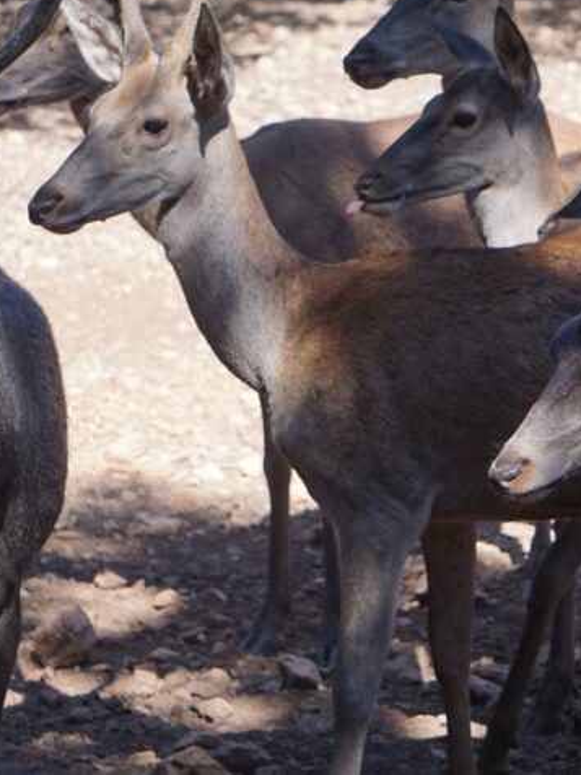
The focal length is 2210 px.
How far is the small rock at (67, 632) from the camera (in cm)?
752.3
